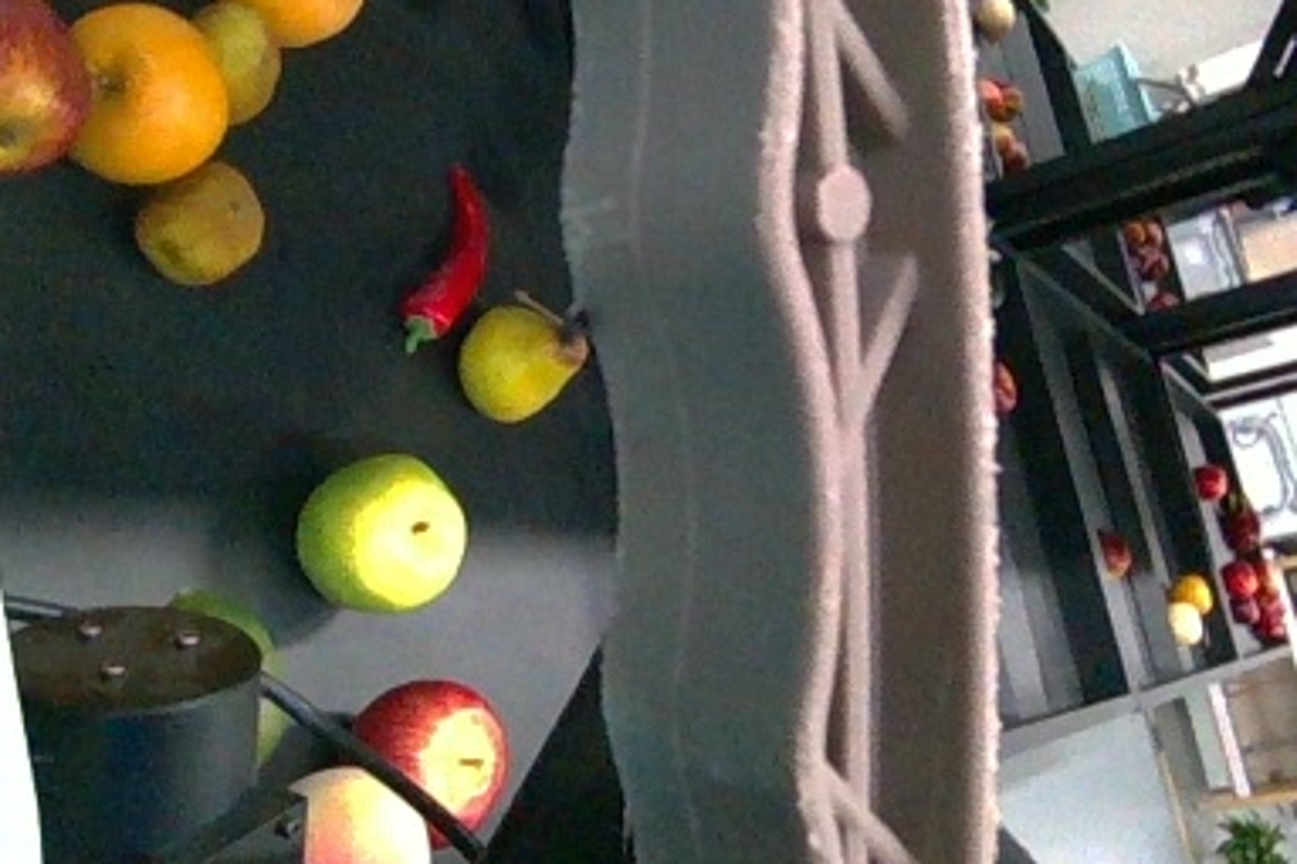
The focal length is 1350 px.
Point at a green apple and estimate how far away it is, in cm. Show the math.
Pixel: (384, 530)
Edge pixels: (296, 535), (469, 535)
Size in the image = 469 - 296 = 173 px
Real size ≈ 7.9 cm
Depth = focal length * real size / size in the image = 1350 * 7.9 / 173 = 61.6 cm
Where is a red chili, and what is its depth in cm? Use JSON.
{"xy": [441, 306], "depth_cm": 73.6}
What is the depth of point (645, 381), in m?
0.065
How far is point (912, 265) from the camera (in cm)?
6.8
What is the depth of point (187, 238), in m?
0.588
